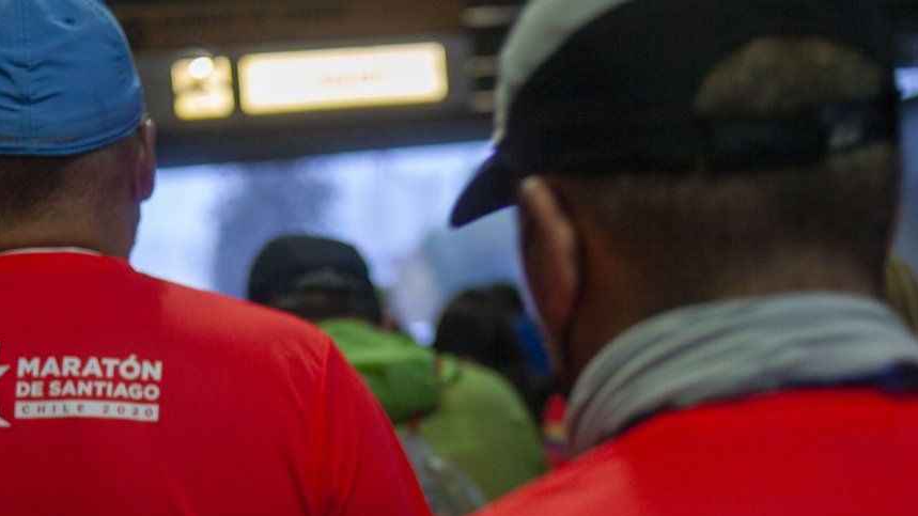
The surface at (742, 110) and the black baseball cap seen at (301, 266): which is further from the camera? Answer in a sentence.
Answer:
Comparing how far the surface at (742, 110) and the black baseball cap seen at (301, 266) are from the camera, the farther is the black baseball cap seen at (301, 266).
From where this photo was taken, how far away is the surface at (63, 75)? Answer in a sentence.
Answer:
The image puts the surface at (63, 75) at a depth of 7.6 feet.
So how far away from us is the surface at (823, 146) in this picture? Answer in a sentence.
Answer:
The camera is separated from the surface at (823, 146) by 5.6 feet.
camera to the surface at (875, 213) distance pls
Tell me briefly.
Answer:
The camera depth at the surface at (875, 213) is 5.7 feet.
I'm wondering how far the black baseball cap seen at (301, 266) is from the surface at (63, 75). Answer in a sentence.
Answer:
Going straight from the surface at (63, 75) to the black baseball cap seen at (301, 266) covers 4.5 feet.
